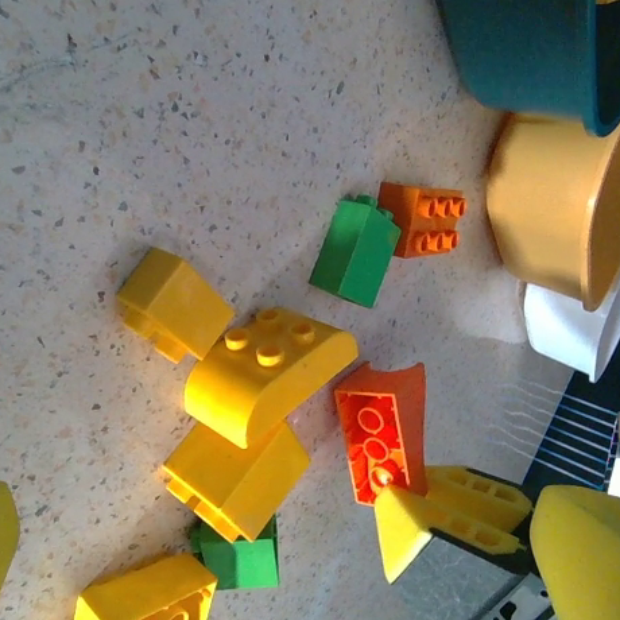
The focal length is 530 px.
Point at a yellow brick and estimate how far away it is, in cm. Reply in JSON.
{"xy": [167, 303], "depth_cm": 15.0}
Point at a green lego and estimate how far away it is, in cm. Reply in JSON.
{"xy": [356, 251], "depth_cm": 21.3}
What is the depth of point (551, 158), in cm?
28.1
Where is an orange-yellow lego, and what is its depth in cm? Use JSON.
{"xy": [159, 601], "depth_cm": 17.9}
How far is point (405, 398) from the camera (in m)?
0.238
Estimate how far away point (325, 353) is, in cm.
18.9
